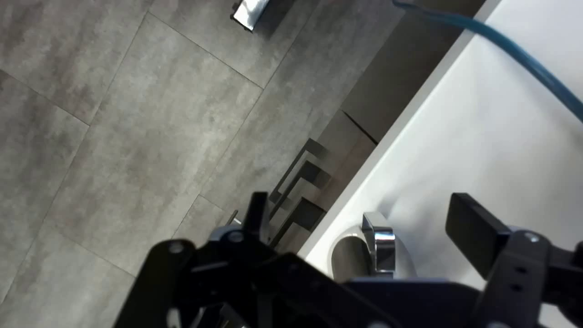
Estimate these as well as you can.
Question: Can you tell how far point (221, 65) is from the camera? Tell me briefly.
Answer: 113.3 cm.

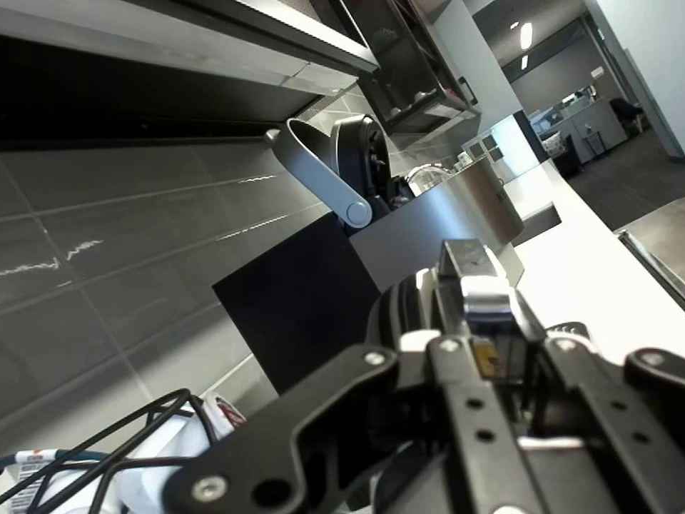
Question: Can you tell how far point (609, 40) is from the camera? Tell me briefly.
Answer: 506.7 cm.

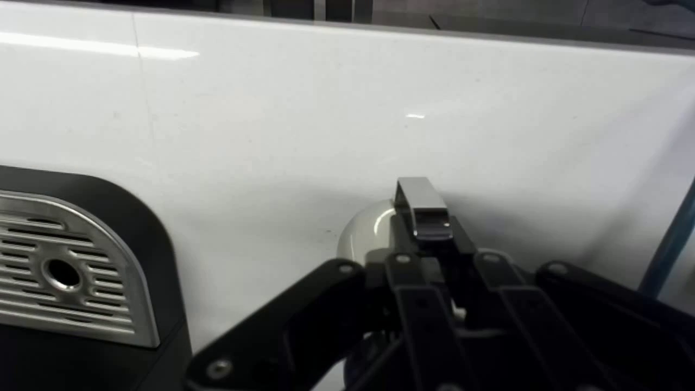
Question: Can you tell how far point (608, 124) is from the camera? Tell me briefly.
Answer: 22.0 cm.

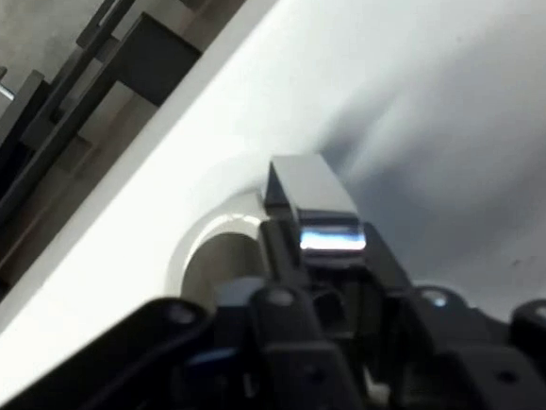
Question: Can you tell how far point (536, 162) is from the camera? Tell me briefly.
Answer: 24.4 cm.

